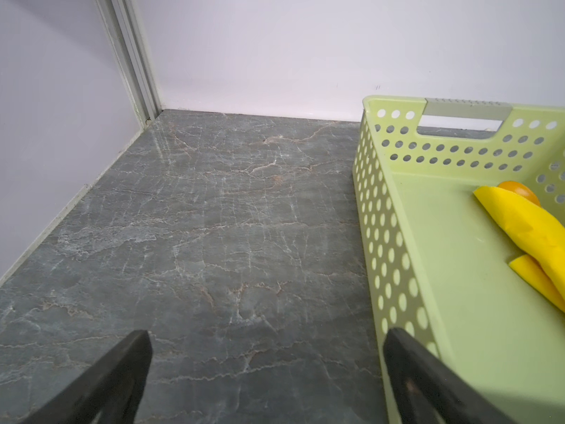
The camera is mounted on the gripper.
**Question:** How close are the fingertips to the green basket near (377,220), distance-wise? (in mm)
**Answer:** Roughly 125 millimetres.

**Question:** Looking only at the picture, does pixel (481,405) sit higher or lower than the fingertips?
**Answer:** In the picture, pixel (481,405) appears lower than the fingertips.

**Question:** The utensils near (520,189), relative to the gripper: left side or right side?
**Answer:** Right, that's it.

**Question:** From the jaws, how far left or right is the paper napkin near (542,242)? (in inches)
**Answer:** 9.0 inches to the right, approximately.

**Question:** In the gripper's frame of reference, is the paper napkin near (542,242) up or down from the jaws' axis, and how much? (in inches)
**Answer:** Move the gripper 0.9 inches down.

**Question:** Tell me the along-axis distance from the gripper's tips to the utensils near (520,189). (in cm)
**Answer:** Around 15.1 centimetres to go.

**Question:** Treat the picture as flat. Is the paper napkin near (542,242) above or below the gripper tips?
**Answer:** In the picture, the paper napkin near (542,242) is above the gripper tips.

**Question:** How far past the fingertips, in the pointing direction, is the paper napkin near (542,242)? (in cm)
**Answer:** Roughly 9.7 centimetres ahead of the tips.

